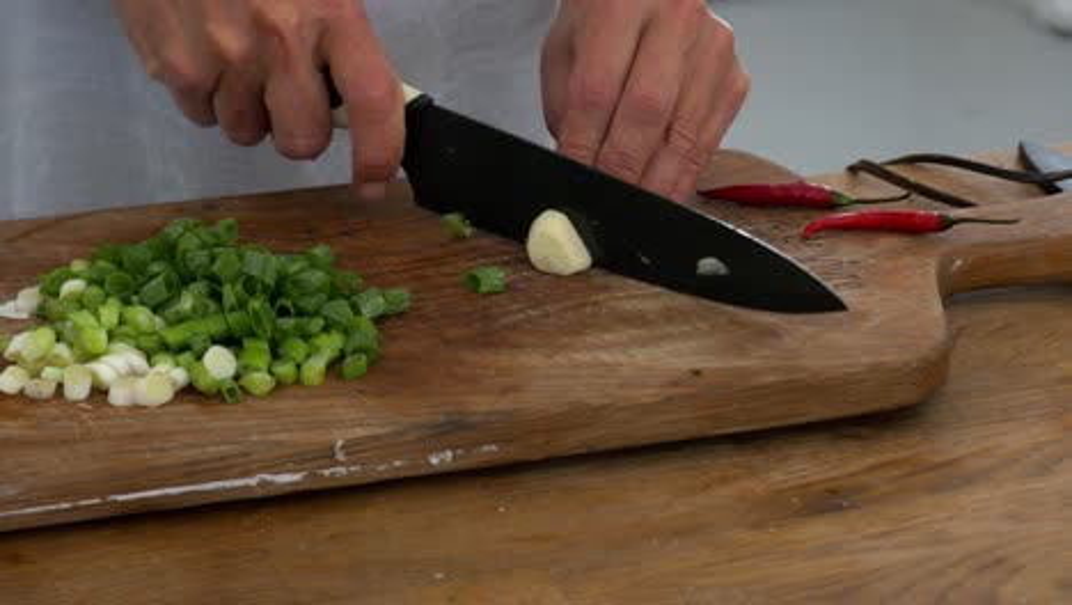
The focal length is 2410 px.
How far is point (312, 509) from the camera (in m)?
0.892
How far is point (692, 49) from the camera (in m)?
1.061
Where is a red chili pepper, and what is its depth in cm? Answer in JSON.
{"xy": [894, 223], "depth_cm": 104.1}
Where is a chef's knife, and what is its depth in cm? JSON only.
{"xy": [603, 211], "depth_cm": 100.8}
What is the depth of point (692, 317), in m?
0.978
